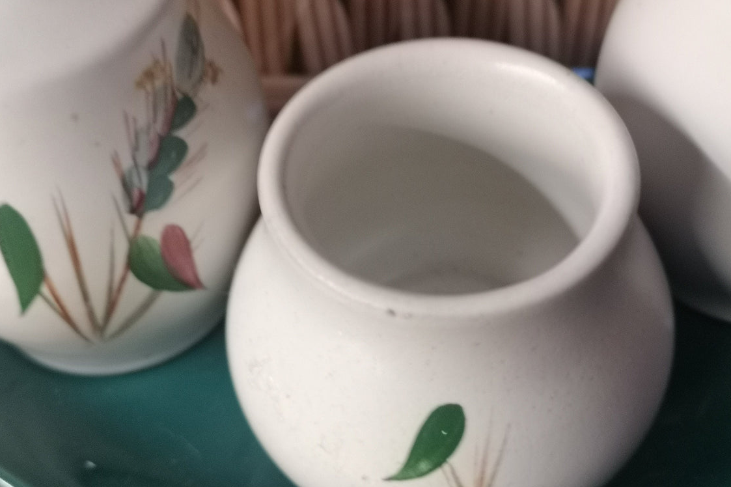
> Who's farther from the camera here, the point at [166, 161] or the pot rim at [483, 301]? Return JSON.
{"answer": "point at [166, 161]"}
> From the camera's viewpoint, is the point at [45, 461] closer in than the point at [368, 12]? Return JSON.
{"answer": true}
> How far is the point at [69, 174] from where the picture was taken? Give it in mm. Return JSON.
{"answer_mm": 194}
